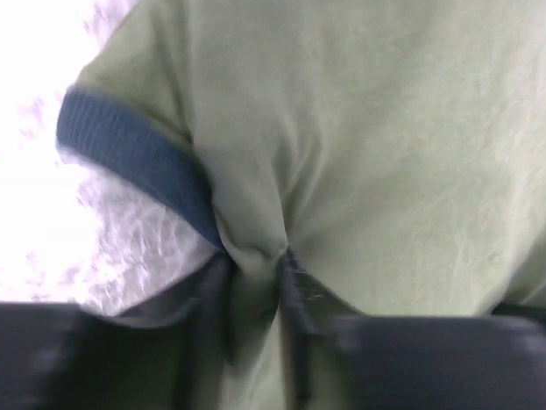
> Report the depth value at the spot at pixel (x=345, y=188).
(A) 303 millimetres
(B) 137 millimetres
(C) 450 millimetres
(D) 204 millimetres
(B) 137 millimetres
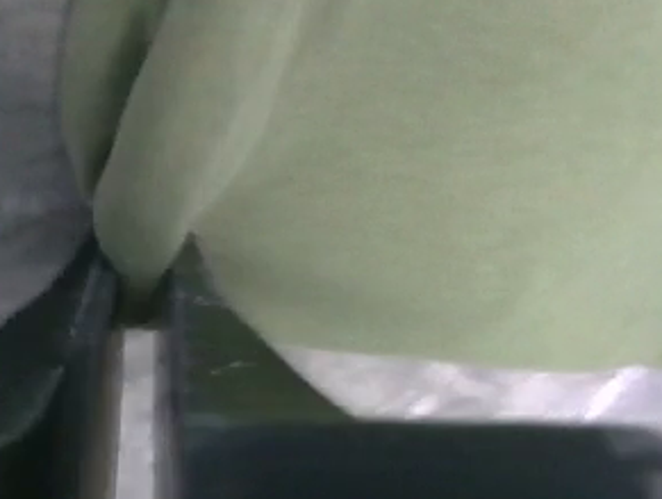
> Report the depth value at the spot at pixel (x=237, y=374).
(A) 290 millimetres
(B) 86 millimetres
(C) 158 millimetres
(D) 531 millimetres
(B) 86 millimetres
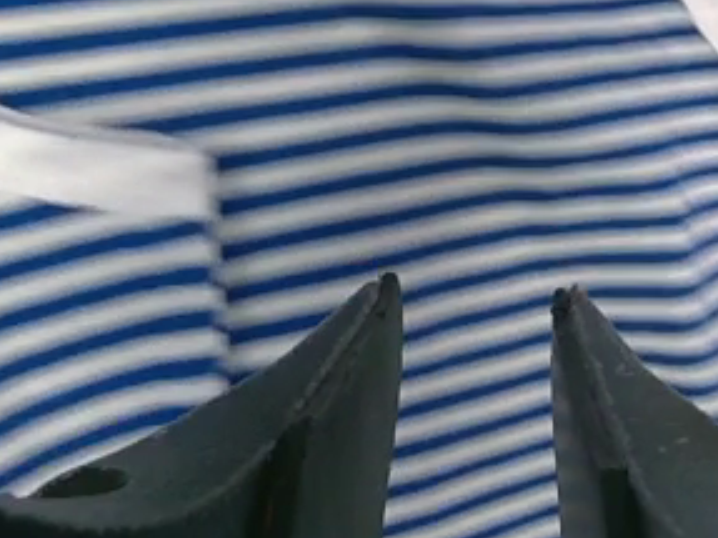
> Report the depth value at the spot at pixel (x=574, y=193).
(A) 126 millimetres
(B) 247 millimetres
(B) 247 millimetres
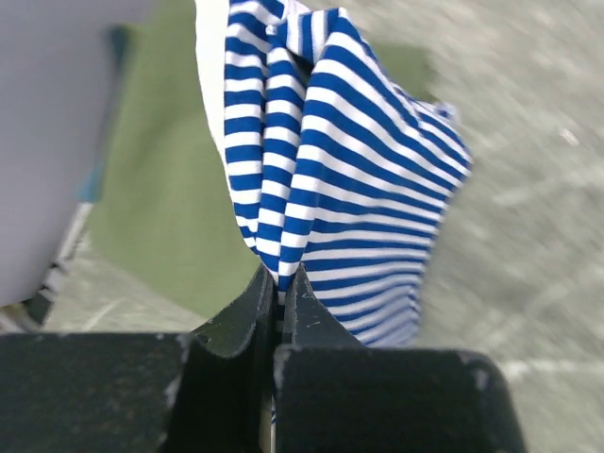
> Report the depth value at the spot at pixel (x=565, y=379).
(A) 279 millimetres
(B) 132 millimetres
(A) 279 millimetres
